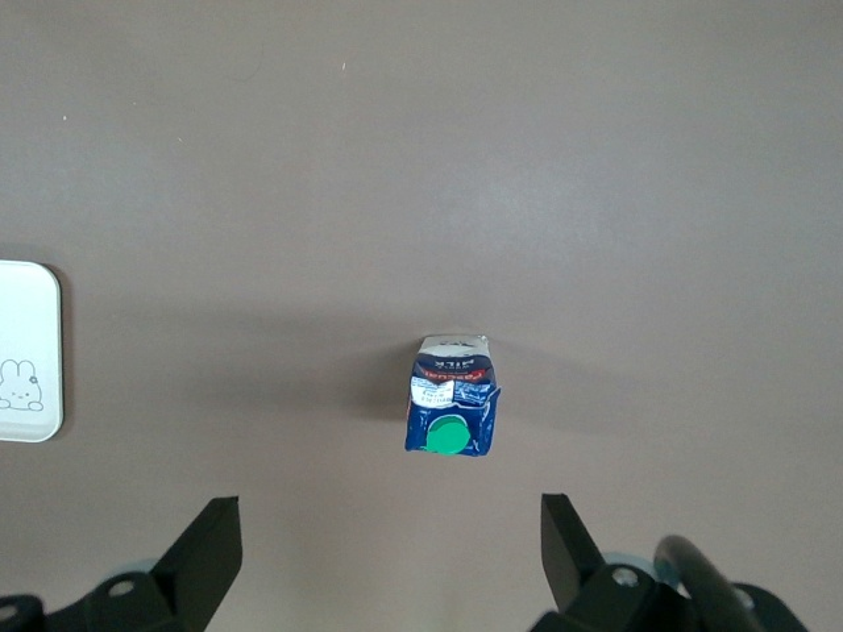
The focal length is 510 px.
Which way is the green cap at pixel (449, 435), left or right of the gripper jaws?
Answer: right
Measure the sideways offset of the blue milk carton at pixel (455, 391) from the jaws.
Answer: right by 3.7 cm
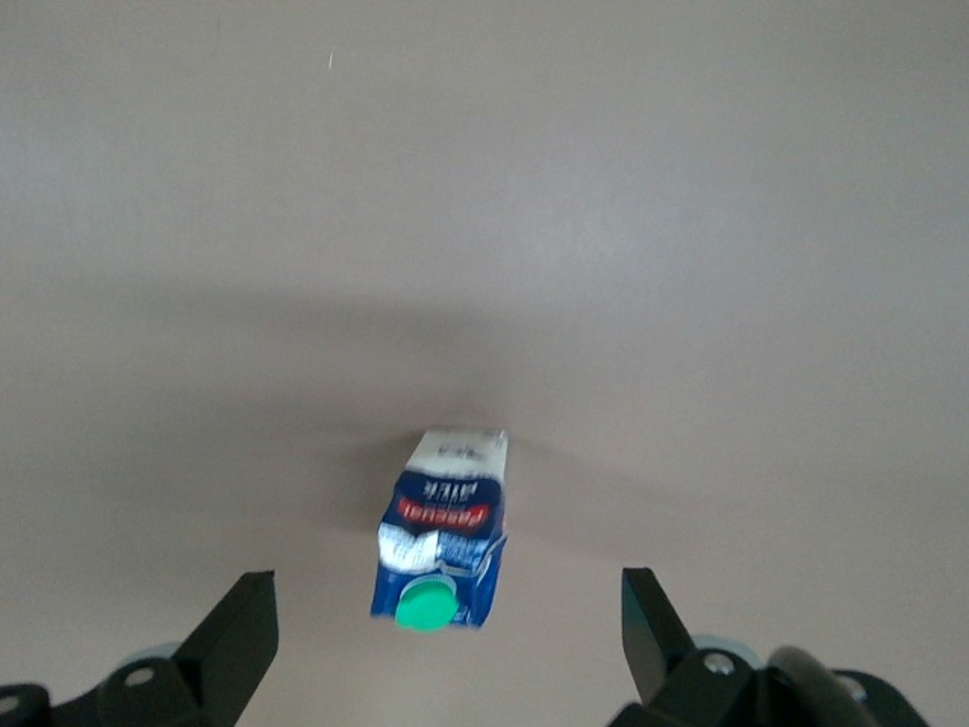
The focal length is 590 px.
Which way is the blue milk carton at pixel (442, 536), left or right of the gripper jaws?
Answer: left
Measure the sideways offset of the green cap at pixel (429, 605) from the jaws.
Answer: left by 2.1 cm
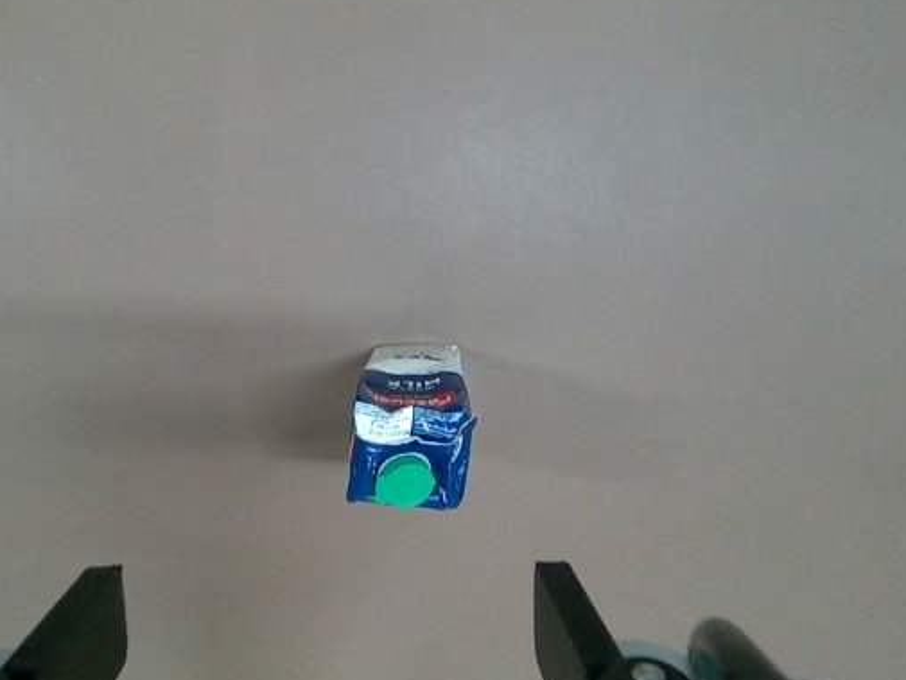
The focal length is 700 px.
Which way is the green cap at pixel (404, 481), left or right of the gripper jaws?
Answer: right
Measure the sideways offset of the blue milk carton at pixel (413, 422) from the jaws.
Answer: right by 3.5 cm
